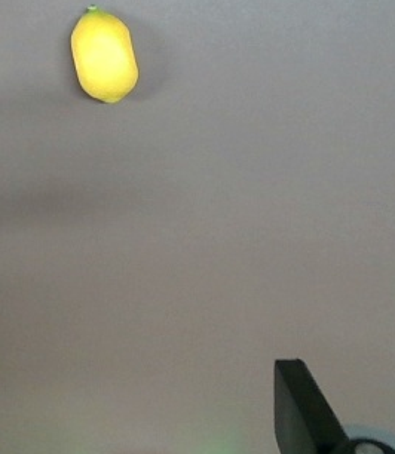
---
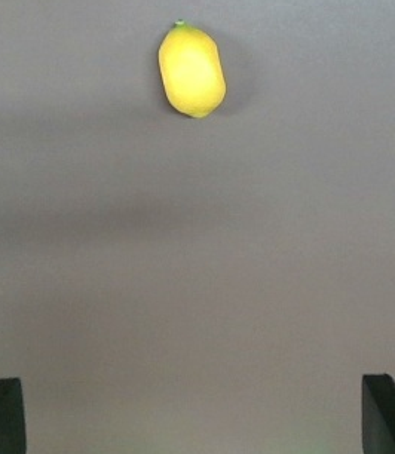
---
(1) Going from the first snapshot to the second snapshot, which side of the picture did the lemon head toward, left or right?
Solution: Right.
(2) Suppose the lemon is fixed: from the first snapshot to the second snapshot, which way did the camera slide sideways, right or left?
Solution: Left.
